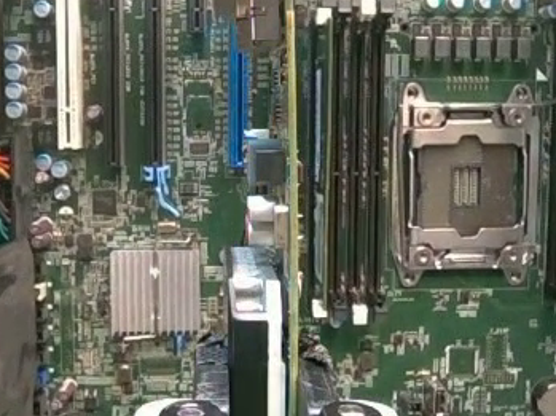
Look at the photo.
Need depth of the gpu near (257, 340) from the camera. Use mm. 125
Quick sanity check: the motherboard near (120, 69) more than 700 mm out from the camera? no
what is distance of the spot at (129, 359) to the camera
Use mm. 319
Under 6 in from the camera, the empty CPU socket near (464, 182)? no
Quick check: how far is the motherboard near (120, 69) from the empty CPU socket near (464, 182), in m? 0.180
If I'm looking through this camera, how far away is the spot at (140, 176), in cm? 30.4
